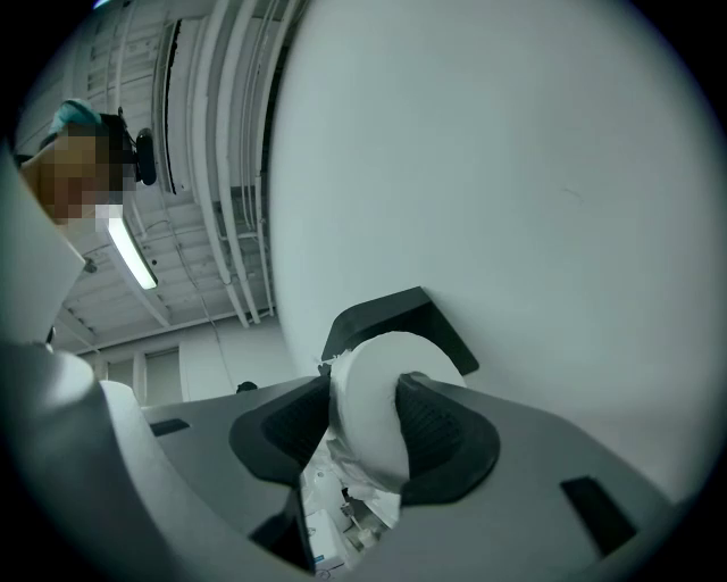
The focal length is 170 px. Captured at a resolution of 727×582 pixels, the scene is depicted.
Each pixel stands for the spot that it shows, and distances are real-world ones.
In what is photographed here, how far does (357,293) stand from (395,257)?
0.116 meters

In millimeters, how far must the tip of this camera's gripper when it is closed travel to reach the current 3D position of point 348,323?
40

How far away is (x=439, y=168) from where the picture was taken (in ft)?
0.416

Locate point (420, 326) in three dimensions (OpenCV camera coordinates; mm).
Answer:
(62, 41, 179)

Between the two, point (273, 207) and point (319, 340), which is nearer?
point (319, 340)

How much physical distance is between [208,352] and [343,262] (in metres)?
2.770

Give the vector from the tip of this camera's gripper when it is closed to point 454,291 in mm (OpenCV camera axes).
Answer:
(90, -51, 38)

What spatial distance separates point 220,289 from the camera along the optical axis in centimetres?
194.3

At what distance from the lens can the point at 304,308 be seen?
0.673 m

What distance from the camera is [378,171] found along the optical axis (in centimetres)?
18.7

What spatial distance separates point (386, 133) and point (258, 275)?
241.1cm

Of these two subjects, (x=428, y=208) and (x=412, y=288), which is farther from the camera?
(x=412, y=288)

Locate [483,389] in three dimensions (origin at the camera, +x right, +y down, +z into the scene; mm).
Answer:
(115, 96, 131)

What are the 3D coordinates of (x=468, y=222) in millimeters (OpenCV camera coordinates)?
(84, -54, 120)

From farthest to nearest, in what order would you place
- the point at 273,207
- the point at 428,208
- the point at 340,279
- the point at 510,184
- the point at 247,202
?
the point at 247,202 > the point at 273,207 > the point at 340,279 > the point at 428,208 > the point at 510,184

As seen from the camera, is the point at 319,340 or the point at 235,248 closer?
the point at 319,340

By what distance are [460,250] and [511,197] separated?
0.057m

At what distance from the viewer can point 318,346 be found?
614mm

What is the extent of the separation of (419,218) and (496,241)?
0.077 m

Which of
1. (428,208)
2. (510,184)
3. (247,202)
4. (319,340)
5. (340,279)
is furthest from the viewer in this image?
(247,202)

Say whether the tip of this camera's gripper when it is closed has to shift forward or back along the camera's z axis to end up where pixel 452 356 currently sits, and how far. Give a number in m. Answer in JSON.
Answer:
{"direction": "forward", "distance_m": 0.048}

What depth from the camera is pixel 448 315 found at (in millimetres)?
155

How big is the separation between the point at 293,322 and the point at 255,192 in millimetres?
1121

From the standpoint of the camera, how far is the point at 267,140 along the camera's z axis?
100.8cm

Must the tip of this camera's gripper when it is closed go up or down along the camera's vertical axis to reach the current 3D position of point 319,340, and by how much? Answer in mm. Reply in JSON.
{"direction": "down", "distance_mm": 129}

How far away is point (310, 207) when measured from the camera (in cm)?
40.5

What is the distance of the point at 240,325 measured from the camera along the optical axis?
225.2cm
